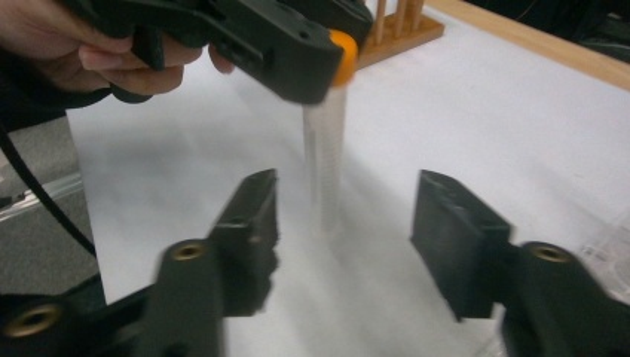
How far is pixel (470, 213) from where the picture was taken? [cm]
7.6 cm.
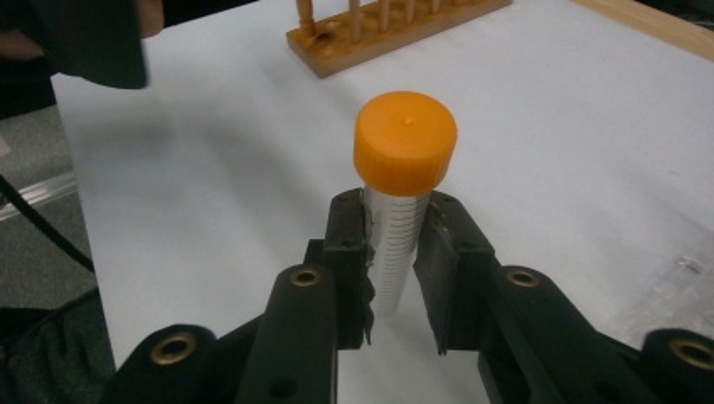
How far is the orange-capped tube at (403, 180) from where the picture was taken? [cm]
6.4 cm.
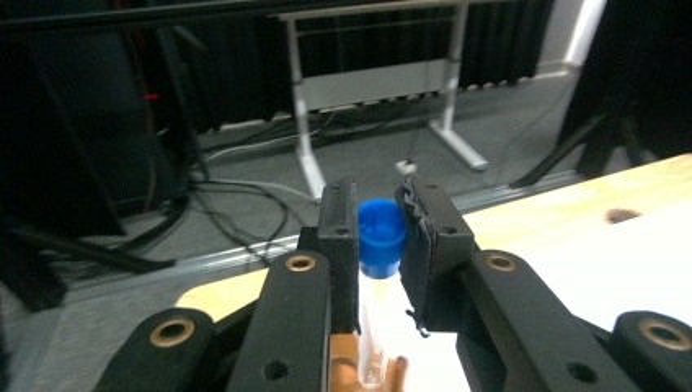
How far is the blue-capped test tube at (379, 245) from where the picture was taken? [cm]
8.7 cm.
